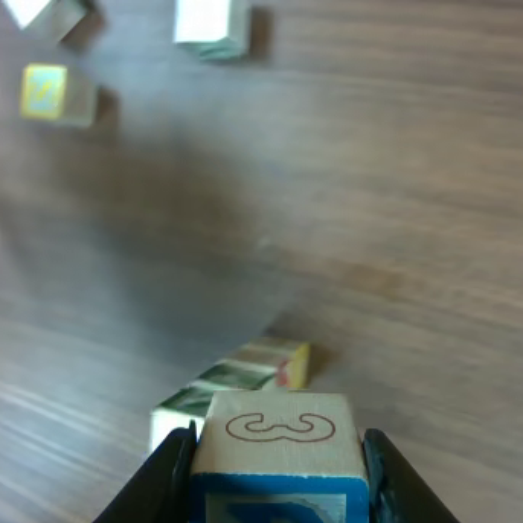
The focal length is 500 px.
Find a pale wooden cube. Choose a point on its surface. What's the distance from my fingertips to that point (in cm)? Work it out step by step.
Where the fingertips would meet: pixel (280, 455), depth ~ 9.5 cm
Pale wooden cube: pixel (278, 482), depth ~ 7.8 cm
Forward = object depth - fingertip depth = 7.8 - 9.5 = -1.7 cm
Right of the fingertips ~ 0.0 cm
Down from the fingertips ~ -0.2 cm
Total distance = sqrt(forward**2 + right**2 + down**2) = sqrt((-1.7)**2 + 0.0**2 + (-0.2)**2) = 1.7 cm
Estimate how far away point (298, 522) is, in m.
0.08
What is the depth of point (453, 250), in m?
0.26
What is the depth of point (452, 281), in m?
0.27
